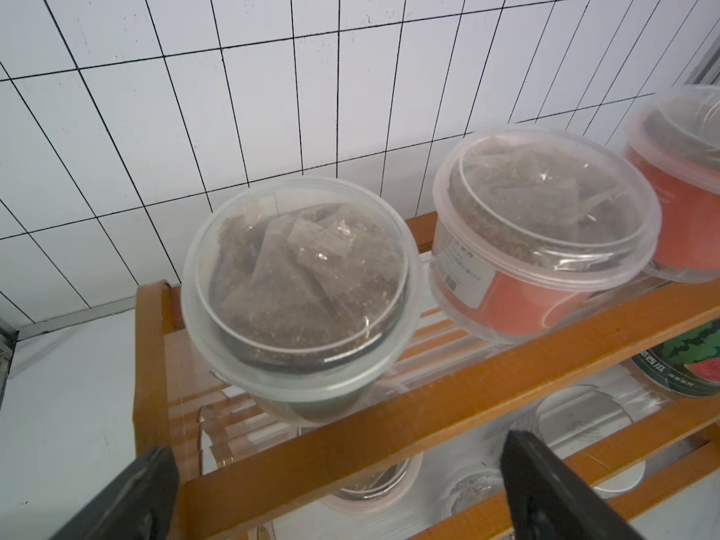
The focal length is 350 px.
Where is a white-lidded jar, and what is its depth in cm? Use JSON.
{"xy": [547, 208], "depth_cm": 12.8}
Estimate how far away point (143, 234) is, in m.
0.471
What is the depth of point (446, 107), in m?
0.492
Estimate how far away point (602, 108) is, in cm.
59.6
